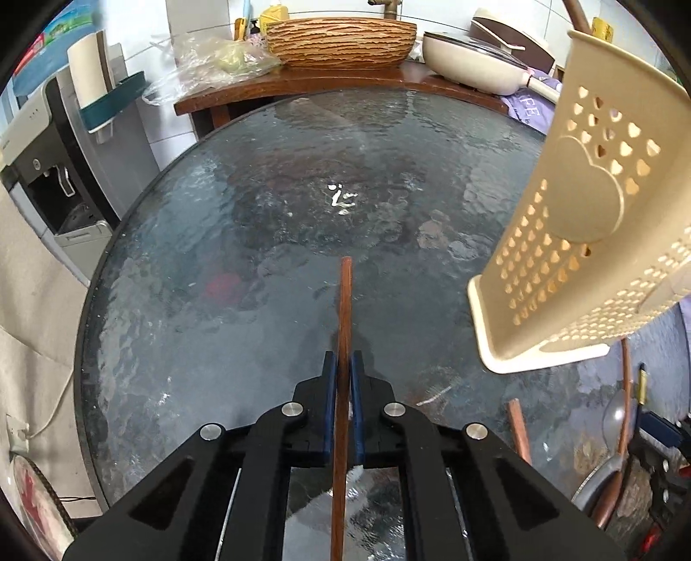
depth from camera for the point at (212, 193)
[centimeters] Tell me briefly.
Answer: From where the picture was taken, the point at (212, 193) is about 20.7 centimeters away.
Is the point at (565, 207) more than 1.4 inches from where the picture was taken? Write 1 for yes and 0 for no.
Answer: 1
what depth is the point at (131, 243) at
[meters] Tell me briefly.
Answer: The camera sees the point at (131, 243) at a depth of 0.177 meters.
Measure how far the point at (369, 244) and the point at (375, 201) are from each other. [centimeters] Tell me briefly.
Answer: The distance separating the point at (369, 244) and the point at (375, 201) is roughly 4.5 centimeters.
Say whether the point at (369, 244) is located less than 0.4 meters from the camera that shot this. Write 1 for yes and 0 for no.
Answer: 1
